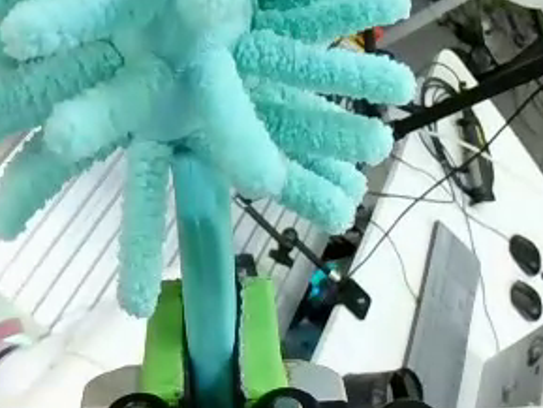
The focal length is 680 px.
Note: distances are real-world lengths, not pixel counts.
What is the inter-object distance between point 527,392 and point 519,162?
61.7cm

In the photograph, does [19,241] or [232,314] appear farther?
[19,241]

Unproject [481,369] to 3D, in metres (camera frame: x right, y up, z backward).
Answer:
(0.383, -0.301, -1.177)

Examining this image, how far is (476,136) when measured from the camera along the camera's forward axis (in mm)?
1323

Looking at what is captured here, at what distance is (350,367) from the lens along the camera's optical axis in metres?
0.978

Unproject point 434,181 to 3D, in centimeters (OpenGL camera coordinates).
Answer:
(29.8, 3.9, -121.8)

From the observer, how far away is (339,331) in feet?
3.217

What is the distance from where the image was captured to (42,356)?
532mm

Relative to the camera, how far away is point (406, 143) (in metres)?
1.192

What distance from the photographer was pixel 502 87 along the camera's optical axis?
1083 millimetres

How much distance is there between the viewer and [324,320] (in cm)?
99.4

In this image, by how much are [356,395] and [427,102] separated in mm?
579

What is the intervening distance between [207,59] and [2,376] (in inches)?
20.27

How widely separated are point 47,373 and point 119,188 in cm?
42.2

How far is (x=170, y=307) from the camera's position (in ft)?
0.437

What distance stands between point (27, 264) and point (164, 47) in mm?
766

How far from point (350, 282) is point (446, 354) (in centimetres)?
25.0

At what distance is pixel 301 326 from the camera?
0.989m

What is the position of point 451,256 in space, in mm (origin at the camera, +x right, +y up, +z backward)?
(323, -96, -1193)
